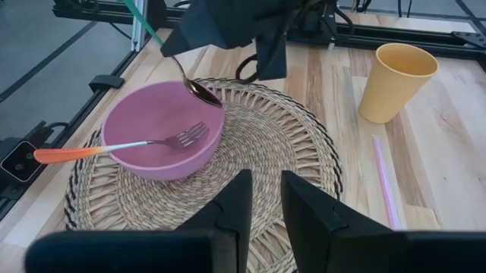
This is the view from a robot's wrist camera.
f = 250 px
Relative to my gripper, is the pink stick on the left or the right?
right

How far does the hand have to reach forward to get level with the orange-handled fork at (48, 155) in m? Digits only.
0.095

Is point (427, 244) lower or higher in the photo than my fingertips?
lower

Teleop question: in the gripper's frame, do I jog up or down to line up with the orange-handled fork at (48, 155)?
down

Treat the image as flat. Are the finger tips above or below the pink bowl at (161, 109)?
below

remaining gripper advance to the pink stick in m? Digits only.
0.158

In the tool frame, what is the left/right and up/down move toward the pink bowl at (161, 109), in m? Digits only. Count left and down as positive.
(0.128, 0.030)

